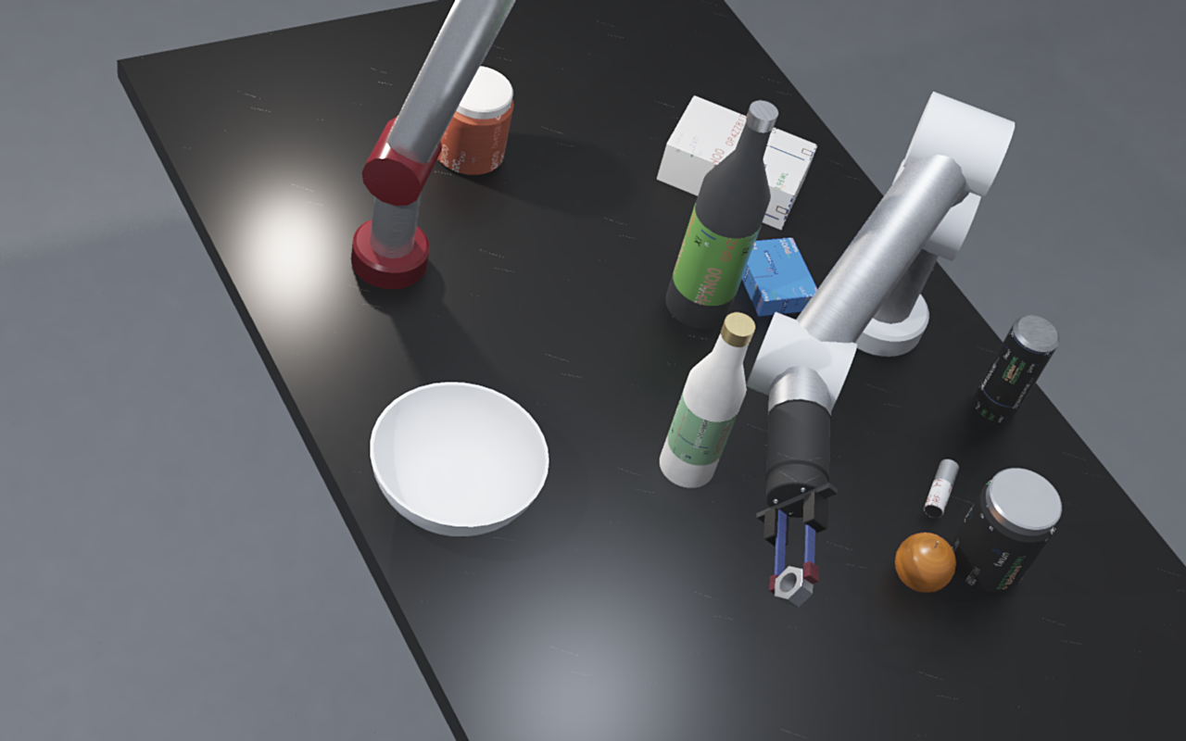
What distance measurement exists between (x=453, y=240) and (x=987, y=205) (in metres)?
1.761

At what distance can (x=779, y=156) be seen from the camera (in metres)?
2.075

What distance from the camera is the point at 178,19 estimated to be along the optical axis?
334.7 centimetres

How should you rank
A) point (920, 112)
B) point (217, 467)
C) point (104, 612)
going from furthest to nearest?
point (920, 112)
point (217, 467)
point (104, 612)

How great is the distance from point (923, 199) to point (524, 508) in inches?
20.60

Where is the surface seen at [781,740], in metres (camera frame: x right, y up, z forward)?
(0.181, -0.354, 1.628)

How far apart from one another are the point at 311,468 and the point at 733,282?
1.052 meters

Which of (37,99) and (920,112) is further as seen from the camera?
(920,112)

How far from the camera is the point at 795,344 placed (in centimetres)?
173.9

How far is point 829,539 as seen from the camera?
1792 millimetres

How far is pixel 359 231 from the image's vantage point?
1.904 meters

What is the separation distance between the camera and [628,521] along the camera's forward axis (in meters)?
1.759

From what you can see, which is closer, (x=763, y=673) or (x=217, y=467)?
(x=763, y=673)

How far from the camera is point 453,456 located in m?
1.765

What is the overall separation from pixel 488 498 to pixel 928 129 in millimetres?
594

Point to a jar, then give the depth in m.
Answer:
(479, 126), 1.977 m

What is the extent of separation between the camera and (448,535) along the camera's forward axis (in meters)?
1.707

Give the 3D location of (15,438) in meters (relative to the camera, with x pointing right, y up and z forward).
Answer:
(-0.903, -0.106, 2.657)
